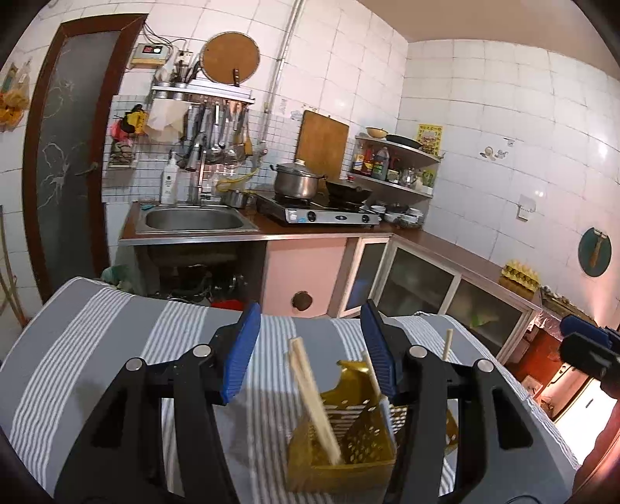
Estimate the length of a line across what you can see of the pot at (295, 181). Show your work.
Physical size ~ 27.5 cm
Edge pixels: (274, 184), (324, 175)
Size in pixels = sqrt((324 - 274)**2 + (184 - 175)**2) = 51 px
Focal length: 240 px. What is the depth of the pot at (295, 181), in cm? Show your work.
Depth = focal length * physical size / size in pixels = 240 * 27.5 / 51 = 129.4 cm
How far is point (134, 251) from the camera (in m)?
0.708
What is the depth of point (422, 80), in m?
1.727
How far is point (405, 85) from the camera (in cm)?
188.9
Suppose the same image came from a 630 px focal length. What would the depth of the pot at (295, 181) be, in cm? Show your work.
Depth = focal length * physical size / size in pixels = 630 * 27.5 / 51 = 339.7 cm
